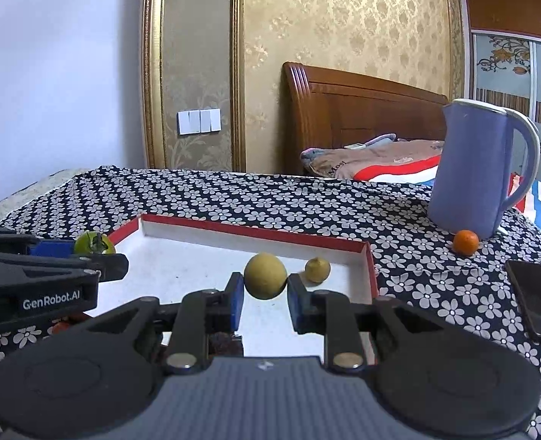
Could you estimate how far the spot at pixel (45, 76) is from the camera?
Answer:
Roughly 692 mm
Range to the spot at pixel (172, 199)?
Answer:
Roughly 546 mm
Does the spot at pixel (376, 134) sit beyond the 920 mm mark from the camera? Reply YES or NO.
Answer:
YES
